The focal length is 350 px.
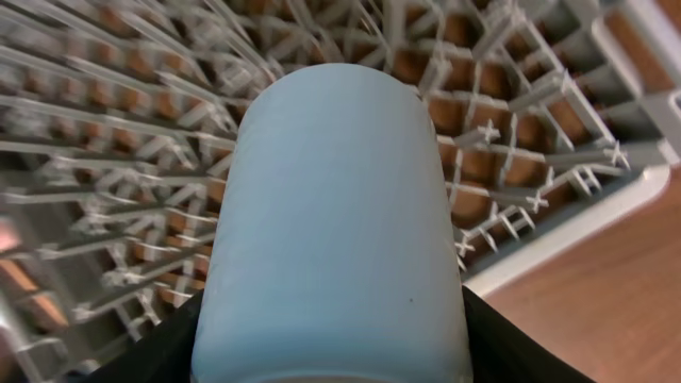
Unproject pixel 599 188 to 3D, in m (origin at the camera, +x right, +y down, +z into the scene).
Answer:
(0.213, -0.001, 0.278)

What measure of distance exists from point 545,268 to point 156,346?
1.046ft

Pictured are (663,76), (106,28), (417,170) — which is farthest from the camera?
(106,28)

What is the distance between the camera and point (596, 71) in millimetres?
255

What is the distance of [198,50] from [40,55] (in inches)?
6.57

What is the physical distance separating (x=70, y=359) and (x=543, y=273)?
41.0 cm

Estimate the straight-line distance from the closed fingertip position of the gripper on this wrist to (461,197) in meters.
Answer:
0.24

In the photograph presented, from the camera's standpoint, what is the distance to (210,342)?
0.07 metres

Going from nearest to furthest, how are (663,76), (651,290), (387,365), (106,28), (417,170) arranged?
(387,365)
(417,170)
(663,76)
(651,290)
(106,28)

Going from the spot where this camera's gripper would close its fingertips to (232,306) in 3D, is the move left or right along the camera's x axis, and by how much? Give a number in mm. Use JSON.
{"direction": "left", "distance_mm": 21}

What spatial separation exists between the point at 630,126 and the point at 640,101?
0.03m

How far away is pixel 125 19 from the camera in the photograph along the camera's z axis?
0.33m

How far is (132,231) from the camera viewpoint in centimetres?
34.3

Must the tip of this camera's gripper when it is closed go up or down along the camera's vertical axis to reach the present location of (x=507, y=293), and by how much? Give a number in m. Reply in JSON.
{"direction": "down", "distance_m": 0.058}

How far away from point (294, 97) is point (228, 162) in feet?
0.80

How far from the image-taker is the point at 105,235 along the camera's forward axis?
13.07 inches

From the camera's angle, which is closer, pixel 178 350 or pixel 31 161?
pixel 178 350

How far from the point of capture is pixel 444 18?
29.2 cm

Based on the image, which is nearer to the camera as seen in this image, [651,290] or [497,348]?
[497,348]

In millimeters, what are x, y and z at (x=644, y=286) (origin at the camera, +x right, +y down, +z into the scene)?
(261, 83, 291)

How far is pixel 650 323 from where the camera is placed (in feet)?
0.96

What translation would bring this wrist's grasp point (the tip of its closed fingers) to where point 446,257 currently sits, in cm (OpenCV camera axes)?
(2.6, -1.9, -1.2)

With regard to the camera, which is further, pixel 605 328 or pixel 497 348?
pixel 605 328

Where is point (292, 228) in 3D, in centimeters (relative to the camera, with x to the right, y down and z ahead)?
(-1.0, 0.8, 7.4)

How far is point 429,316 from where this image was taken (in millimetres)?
68

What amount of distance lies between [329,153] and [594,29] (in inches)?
9.81

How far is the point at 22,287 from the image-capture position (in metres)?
0.28
